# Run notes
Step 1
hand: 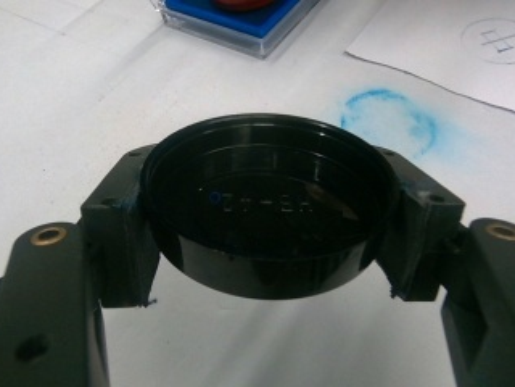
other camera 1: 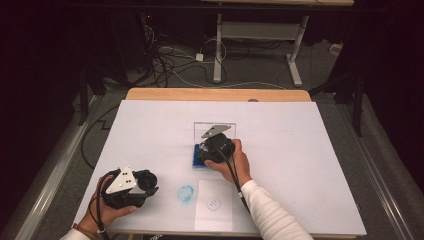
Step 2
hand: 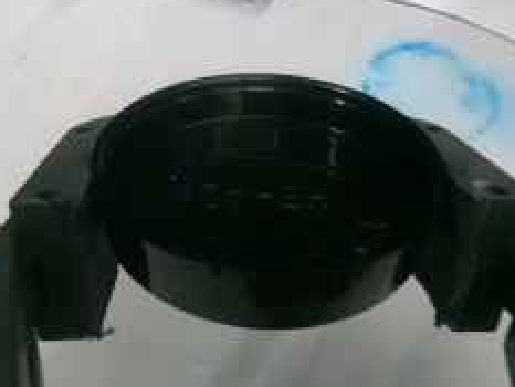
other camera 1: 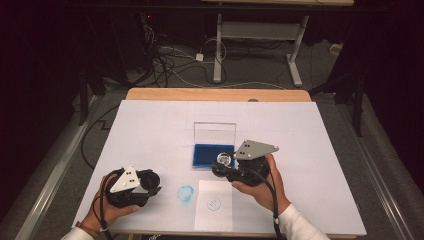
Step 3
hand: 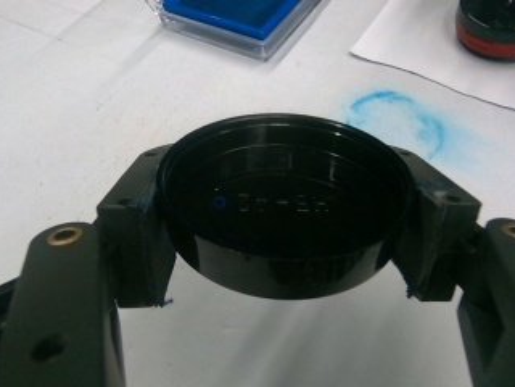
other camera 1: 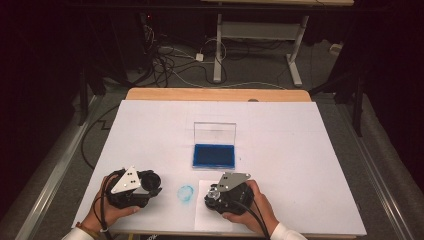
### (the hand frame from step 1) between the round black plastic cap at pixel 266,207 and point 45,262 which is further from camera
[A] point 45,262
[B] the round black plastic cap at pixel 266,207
[B] the round black plastic cap at pixel 266,207

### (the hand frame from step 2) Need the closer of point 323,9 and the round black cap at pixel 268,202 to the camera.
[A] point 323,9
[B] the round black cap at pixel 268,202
[B] the round black cap at pixel 268,202

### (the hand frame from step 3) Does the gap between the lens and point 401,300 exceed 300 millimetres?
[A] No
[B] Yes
[A] No

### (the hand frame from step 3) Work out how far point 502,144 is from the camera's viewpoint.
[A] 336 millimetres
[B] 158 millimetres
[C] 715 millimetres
[B] 158 millimetres

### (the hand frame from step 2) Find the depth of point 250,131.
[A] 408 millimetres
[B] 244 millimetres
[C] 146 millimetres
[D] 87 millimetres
[D] 87 millimetres

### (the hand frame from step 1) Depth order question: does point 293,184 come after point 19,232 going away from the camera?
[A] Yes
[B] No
[B] No

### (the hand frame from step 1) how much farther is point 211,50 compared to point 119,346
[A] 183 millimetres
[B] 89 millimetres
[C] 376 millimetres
[B] 89 millimetres

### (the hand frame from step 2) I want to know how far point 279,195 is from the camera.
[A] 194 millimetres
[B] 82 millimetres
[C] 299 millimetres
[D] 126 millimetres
[B] 82 millimetres

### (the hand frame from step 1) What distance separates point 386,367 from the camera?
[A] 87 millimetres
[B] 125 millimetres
[B] 125 millimetres

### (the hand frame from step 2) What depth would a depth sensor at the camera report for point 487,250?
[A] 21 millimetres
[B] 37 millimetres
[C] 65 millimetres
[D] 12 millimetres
[C] 65 millimetres

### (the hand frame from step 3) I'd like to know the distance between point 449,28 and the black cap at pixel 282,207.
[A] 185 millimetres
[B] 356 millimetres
[A] 185 millimetres

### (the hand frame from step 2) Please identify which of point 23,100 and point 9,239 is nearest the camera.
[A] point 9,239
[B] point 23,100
[A] point 9,239

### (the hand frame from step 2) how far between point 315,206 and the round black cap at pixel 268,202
8 millimetres

